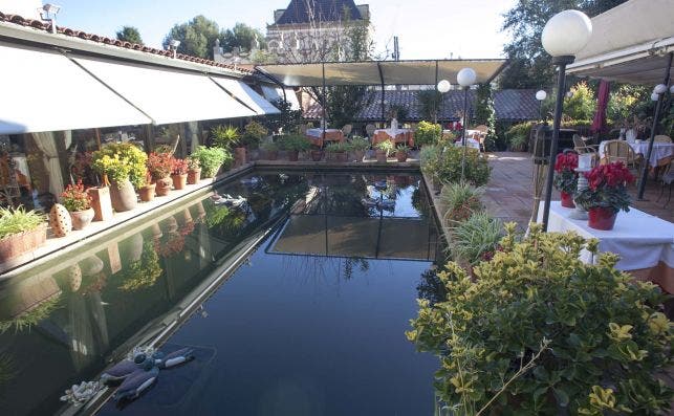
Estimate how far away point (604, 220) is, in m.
3.297
